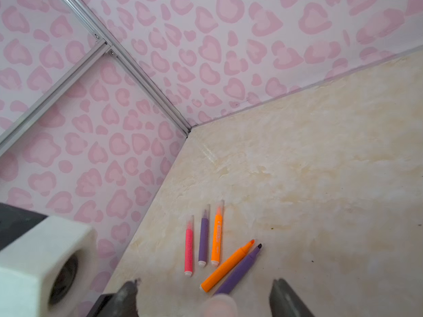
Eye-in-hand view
Q1. Should the hand be moved left or right to match up with the uncapped purple pen at (238,272)?
A1. right

Q2. What's the distance from my viewpoint to the uncapped purple pen at (238,272) in metres?
A2. about 0.368 m

